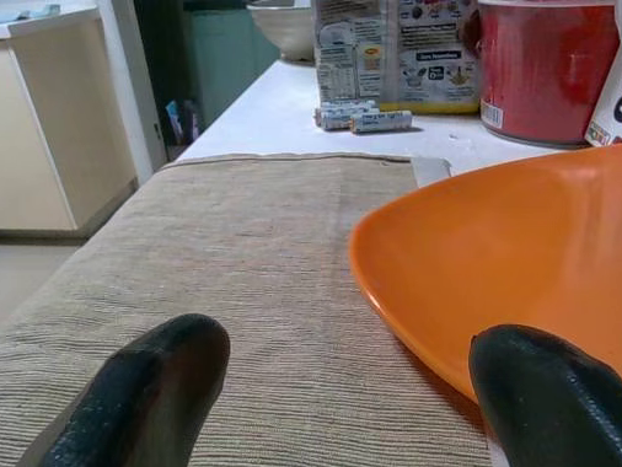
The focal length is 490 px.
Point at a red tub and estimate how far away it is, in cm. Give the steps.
Position in the image: (541, 69)
Edges: (481, 73), (607, 73)
Size in pixels = 607 − 481 = 126 px
Physical size ≈ 8.3 cm
Distance = focal length × physical size ÷ size in pixels = 490 × 8.3 ÷ 126 = 32.3 cm
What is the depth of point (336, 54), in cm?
40.8
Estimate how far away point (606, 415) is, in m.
0.07
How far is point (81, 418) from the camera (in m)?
0.06
